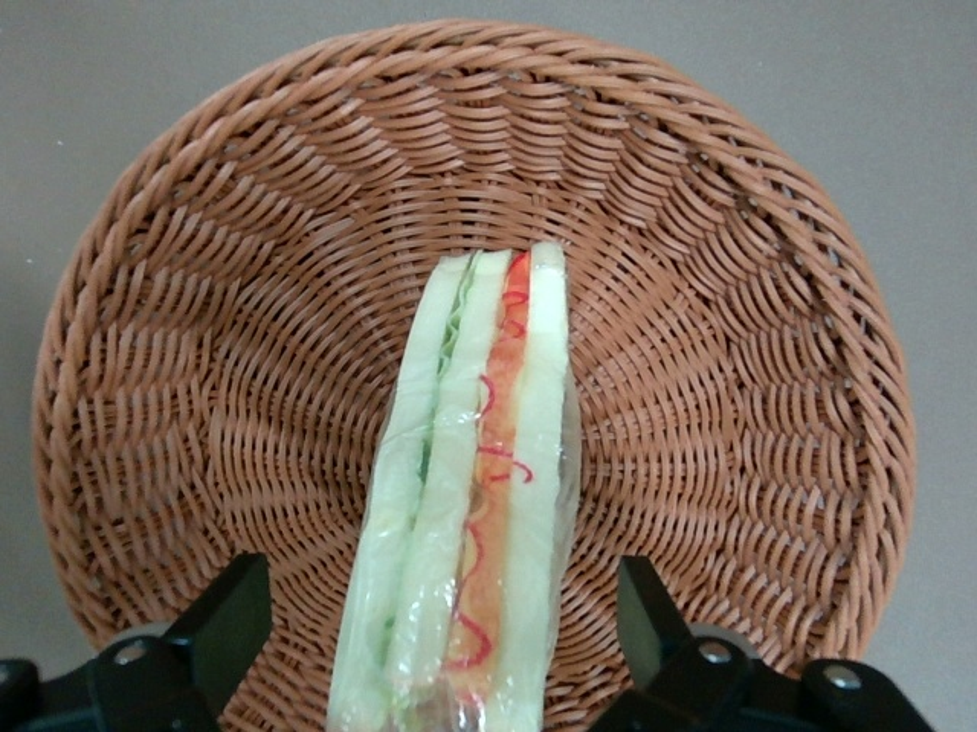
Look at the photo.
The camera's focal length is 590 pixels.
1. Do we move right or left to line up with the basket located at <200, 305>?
Left, that's it.
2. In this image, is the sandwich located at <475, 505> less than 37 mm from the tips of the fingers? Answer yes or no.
Yes
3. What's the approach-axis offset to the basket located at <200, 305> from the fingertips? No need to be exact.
About 72 mm, forward only.
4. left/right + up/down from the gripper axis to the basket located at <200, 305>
Go 98 mm to the left and 67 mm up.
